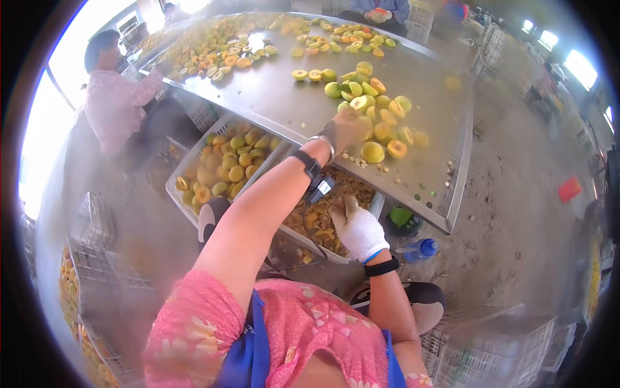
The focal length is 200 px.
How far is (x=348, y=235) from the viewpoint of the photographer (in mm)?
357

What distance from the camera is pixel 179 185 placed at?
66.4 cm

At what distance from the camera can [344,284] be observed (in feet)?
2.468

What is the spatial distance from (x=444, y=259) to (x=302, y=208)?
0.696 m

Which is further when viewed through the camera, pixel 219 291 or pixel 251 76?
pixel 251 76

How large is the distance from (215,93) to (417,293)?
93.3cm

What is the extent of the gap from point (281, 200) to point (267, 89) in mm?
525

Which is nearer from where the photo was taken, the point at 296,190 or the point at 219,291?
the point at 219,291

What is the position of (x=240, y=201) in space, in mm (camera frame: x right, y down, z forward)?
(-118, 13, 281)

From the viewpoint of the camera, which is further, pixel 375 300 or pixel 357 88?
pixel 357 88

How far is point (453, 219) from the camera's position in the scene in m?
0.389

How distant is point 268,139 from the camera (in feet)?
2.346

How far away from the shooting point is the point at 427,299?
0.326 m

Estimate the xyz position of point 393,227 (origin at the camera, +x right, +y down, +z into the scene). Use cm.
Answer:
(30.7, 14.6, 77.9)

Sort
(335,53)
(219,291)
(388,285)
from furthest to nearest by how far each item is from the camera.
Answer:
(335,53), (388,285), (219,291)

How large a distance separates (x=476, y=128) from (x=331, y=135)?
137.4 centimetres

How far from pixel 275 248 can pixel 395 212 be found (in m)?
0.513

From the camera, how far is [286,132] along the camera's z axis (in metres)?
0.483

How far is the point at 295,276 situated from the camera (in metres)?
0.743

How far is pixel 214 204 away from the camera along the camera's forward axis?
475 millimetres

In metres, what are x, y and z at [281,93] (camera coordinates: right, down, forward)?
(-0.136, -0.354, 0.636)

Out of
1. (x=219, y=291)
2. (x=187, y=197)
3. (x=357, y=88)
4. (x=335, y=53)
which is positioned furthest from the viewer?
(x=335, y=53)

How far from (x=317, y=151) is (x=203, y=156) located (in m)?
0.578
